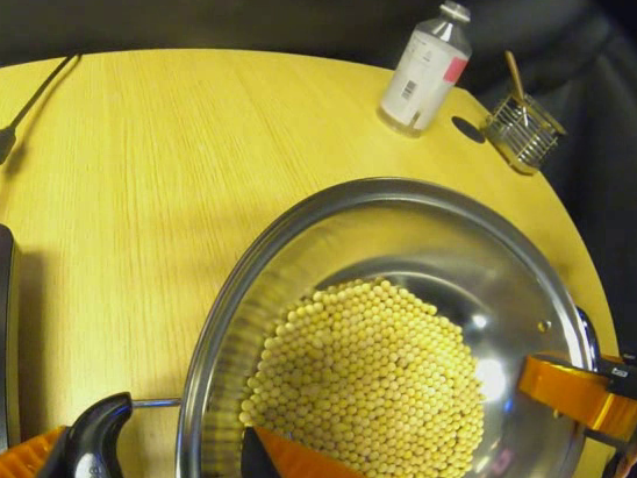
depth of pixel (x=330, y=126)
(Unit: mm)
About 350 millimetres from the camera.
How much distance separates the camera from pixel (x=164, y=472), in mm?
It's about 139 millimetres away.
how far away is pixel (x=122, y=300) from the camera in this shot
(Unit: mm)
181 millimetres.
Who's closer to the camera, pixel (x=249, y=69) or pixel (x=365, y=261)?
I'd say pixel (x=365, y=261).
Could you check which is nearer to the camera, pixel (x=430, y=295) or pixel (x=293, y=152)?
Pixel (x=430, y=295), it seems.
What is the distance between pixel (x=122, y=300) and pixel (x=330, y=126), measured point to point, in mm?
About 265 millimetres.
